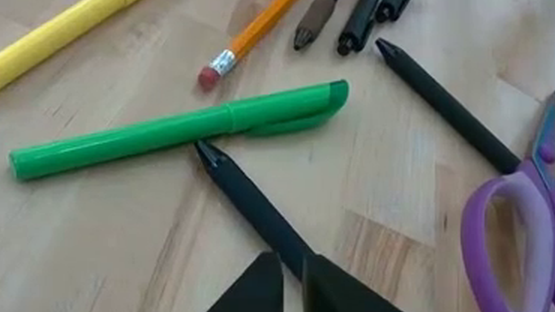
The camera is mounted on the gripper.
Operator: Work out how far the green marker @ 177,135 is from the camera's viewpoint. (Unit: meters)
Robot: 0.166 meters.
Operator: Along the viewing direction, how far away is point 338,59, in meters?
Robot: 0.242 meters.
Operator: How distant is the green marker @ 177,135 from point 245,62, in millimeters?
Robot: 61 millimeters.
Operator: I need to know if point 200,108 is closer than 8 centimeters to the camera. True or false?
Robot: False.
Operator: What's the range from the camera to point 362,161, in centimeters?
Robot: 20.8 centimeters.
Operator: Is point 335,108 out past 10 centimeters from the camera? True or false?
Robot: True.
